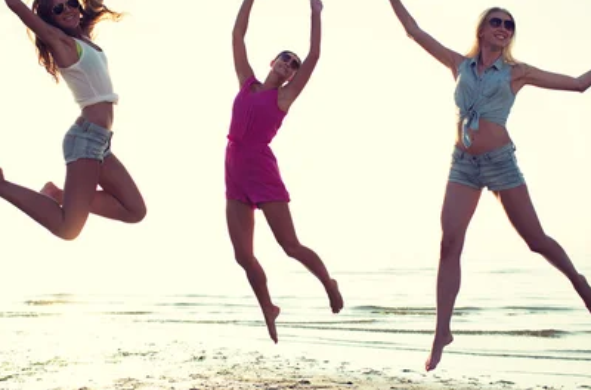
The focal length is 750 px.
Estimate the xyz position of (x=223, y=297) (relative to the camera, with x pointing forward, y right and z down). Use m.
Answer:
(17.45, -1.66, 2.37)

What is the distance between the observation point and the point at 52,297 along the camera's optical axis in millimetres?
18226

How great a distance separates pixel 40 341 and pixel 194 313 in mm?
4268

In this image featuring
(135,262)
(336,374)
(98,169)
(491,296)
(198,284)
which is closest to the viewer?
(98,169)

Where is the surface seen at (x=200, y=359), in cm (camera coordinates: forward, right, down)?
(845, -107, 184)

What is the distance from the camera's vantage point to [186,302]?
16438 mm

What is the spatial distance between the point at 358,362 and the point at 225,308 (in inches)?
279

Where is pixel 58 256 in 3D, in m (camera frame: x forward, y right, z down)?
(41.26, -13.07, 3.38)

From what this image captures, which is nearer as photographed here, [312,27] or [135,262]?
[312,27]

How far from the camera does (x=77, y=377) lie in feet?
24.2

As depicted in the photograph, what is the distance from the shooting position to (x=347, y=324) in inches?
490

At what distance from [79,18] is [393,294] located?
13.4 meters

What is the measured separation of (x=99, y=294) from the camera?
745 inches

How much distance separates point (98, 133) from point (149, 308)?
10037 mm

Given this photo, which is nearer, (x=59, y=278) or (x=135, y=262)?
(x=59, y=278)

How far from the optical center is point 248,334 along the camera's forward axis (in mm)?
11115

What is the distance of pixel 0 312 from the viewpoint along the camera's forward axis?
48.1ft

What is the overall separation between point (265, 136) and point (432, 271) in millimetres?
22114

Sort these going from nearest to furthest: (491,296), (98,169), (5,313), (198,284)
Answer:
1. (98,169)
2. (5,313)
3. (491,296)
4. (198,284)

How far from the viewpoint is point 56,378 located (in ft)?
24.0

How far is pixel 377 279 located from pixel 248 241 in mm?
16685

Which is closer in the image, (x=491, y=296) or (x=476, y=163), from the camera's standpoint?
(x=476, y=163)

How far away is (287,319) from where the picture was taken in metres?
13.1
